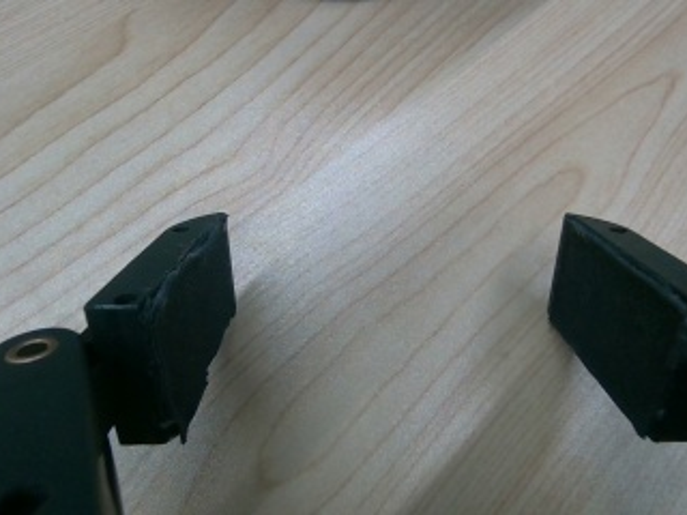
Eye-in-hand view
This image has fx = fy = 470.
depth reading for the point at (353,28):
14.7 cm
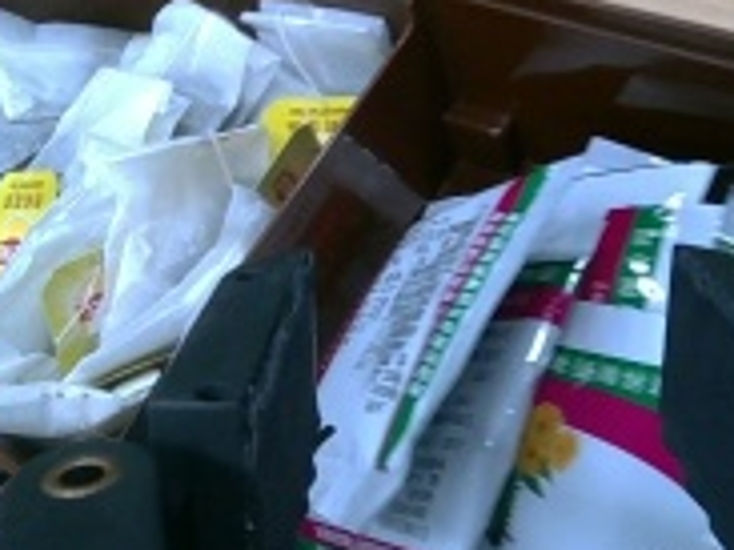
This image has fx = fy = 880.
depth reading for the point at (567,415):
14.6 cm
